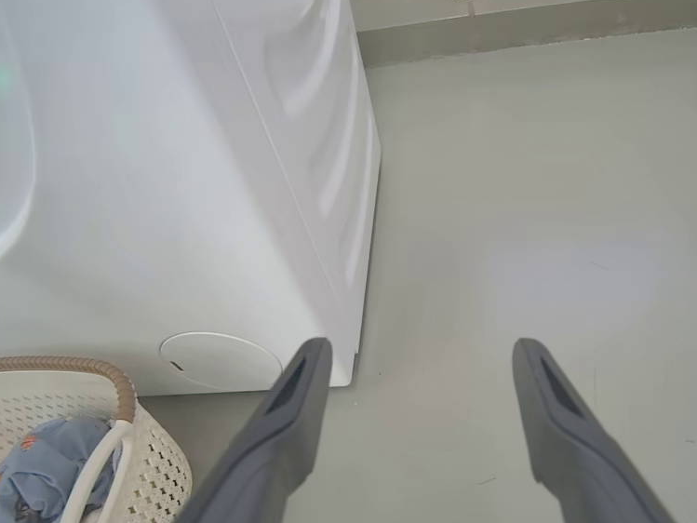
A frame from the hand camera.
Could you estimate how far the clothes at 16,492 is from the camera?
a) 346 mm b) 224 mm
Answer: a
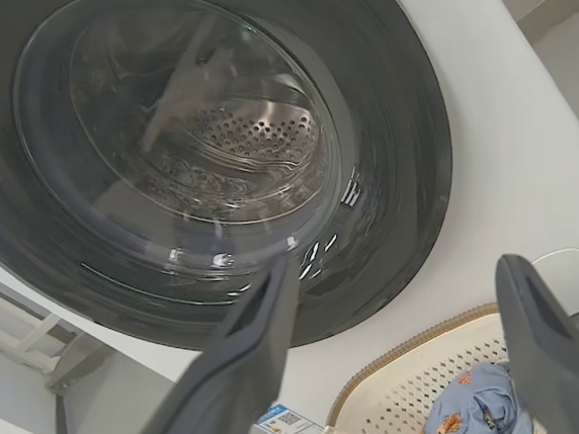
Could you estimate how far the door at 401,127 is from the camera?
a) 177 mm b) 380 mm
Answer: b
